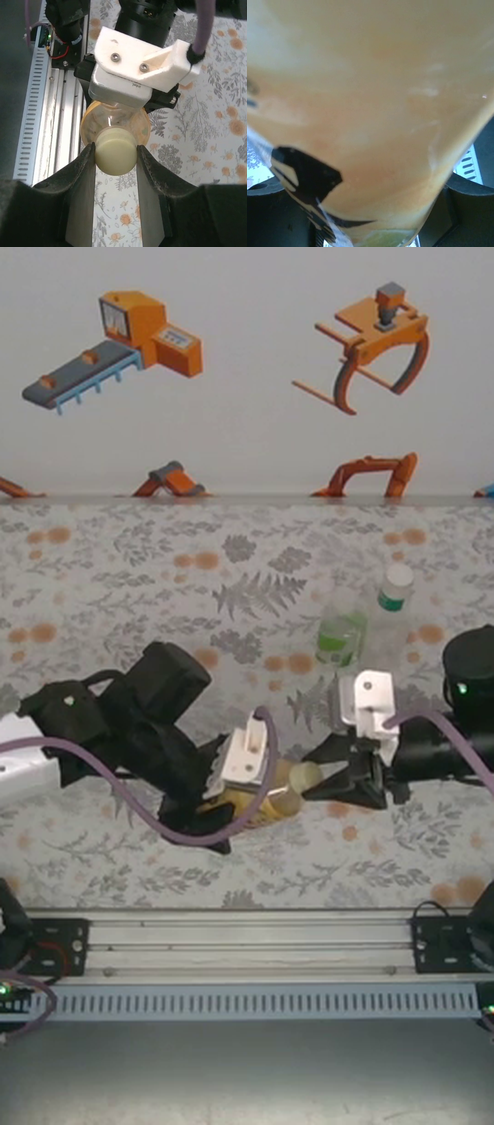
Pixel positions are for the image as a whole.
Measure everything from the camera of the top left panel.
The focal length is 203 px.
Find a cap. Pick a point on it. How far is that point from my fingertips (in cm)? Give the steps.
Where the fingertips would meet: pixel (117, 148), depth ~ 14.9 cm
Cap: pixel (114, 150), depth ~ 13.6 cm
Ahead = object depth - fingertip depth = 13.6 - 14.9 = -1.3 cm
Right of the fingertips ~ -0.2 cm
Down from the fingertips ~ -0.1 cm
Total distance = sqrt(ahead**2 + right**2 + down**2) = sqrt((-1.3)**2 + (-0.2)**2 + (-0.1)**2) = 1.3 cm
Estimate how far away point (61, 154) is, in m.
0.44
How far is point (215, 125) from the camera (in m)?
0.49
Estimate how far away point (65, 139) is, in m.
0.45
